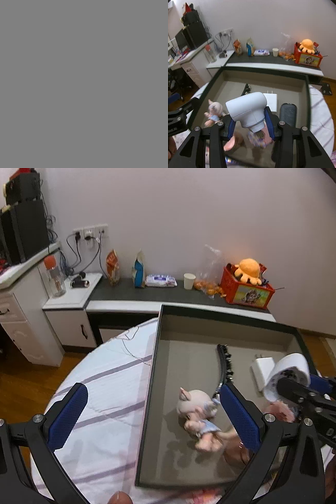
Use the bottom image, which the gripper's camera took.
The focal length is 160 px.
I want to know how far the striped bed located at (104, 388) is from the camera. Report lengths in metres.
about 0.197 metres
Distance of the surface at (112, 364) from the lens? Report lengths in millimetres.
about 224 millimetres
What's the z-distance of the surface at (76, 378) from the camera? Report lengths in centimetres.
about 20.1 centimetres
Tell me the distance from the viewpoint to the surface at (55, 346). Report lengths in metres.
about 0.908 metres
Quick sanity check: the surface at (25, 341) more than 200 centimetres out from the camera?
no
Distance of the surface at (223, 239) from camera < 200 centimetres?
yes
